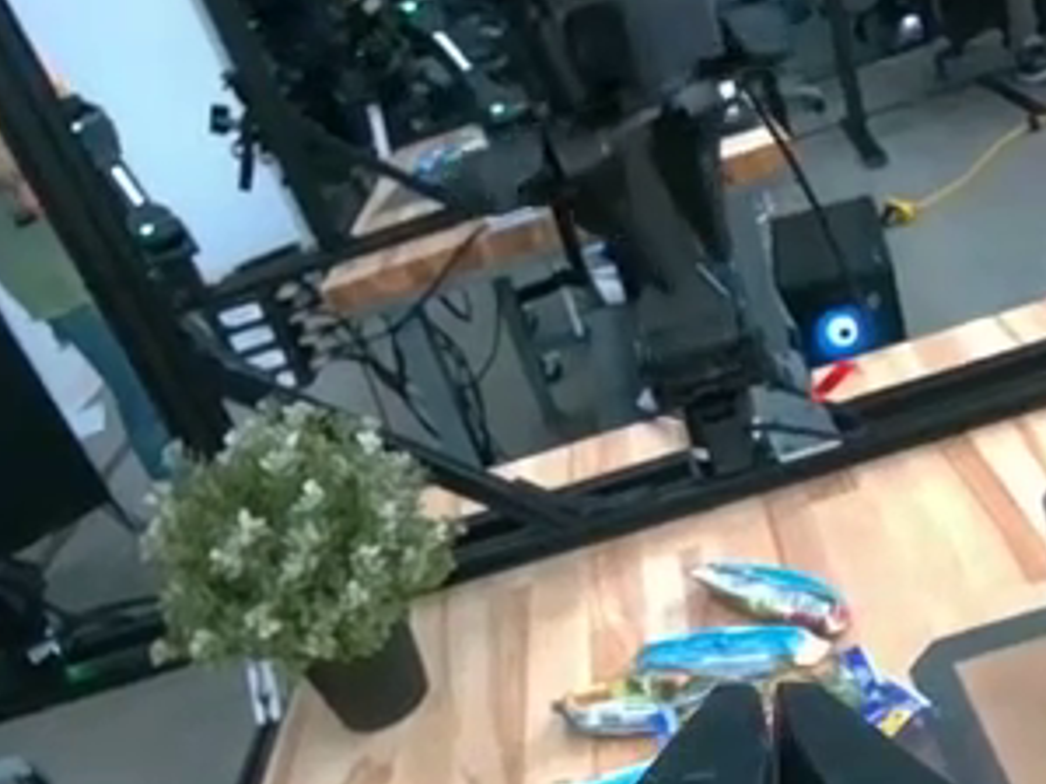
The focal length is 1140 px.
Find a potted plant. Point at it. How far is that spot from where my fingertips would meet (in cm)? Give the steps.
Where the fingertips would meet: at (788, 740), depth ≈ 10.9 cm
Potted plant: at (292, 544), depth ≈ 65.0 cm
Forward = object depth - fingertip depth = 65.0 - 10.9 = 54.1 cm
Right of the fingertips ≈ -23.0 cm
Down from the fingertips ≈ -1.9 cm
Total distance = √(forward² + right² + down²) = √(54.1² + (-23.0)² + (-1.9)²) = 58.8 cm
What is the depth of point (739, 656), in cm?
68.7
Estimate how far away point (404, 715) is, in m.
0.769
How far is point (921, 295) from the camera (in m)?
3.194
